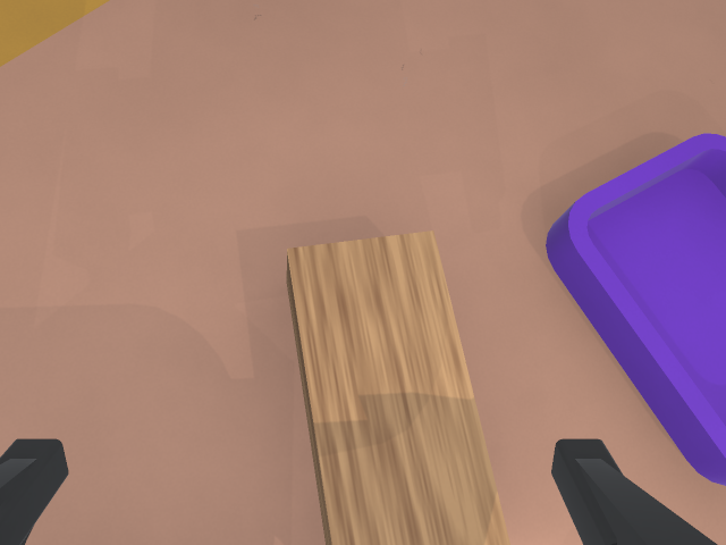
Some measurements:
Q: When you look at this photo, can you tell me which of the two, the block at (389, 396) or pixel (685, 348), is positioned farther away from the camera that took it?
A: Pixel (685, 348)
Q: How far does the camera sit from pixel (195, 9)?
A: 20.2 cm
Q: How far is the tray at (667, 278) from where the picture was taken?
A: 18.5 cm
Q: What's the camera's distance to pixel (218, 350)?
A: 16.2 cm
Q: How much further from the camera does pixel (667, 229) appear to be than pixel (79, 293)?
A: 2.9 cm
